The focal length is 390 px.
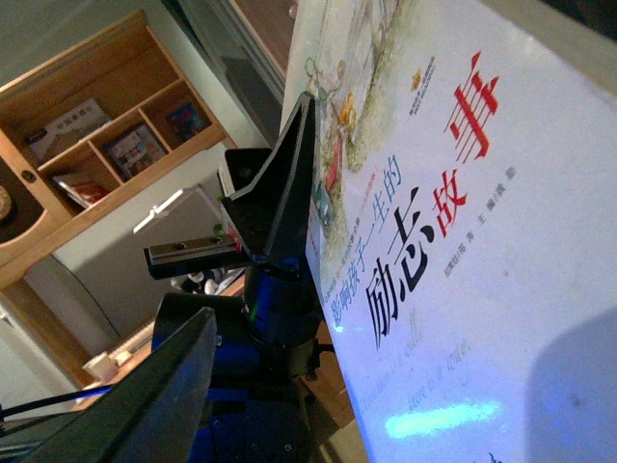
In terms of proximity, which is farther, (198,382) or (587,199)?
(198,382)

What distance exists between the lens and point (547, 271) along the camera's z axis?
81mm

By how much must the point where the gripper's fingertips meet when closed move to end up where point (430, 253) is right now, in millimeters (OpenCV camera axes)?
(28, -17, 11)

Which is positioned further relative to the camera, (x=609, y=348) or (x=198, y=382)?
(x=198, y=382)

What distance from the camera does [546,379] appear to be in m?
0.08

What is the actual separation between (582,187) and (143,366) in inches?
3.71

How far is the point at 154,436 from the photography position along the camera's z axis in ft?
0.26

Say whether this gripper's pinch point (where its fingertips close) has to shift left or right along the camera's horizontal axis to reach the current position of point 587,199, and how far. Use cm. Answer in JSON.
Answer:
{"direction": "right", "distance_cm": 4.6}

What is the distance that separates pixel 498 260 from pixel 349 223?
79 mm

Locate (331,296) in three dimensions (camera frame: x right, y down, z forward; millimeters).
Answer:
(11, 29, 185)

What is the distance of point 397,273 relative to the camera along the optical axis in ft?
0.42

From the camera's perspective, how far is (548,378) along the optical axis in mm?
82

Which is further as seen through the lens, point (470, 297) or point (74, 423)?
point (470, 297)

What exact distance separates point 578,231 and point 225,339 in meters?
0.25

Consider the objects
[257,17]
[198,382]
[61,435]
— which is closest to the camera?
[61,435]

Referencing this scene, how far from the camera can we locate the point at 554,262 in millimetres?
80

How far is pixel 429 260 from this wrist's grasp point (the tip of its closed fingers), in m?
0.03

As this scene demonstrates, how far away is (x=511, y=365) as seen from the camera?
91 millimetres

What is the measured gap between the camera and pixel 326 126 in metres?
0.19

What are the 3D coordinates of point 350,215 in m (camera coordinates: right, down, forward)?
(0.018, -0.009, 0.163)

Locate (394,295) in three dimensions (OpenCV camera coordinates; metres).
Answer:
(0.029, 0.020, 0.129)

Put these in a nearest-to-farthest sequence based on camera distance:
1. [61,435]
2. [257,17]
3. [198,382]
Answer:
1. [61,435]
2. [198,382]
3. [257,17]

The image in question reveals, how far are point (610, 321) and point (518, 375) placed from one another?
0.093 ft

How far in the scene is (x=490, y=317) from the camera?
9.5 centimetres

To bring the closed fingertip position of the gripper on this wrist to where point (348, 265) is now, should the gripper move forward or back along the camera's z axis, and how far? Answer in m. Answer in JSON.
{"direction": "forward", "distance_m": 0.066}

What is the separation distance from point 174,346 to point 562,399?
8.3cm
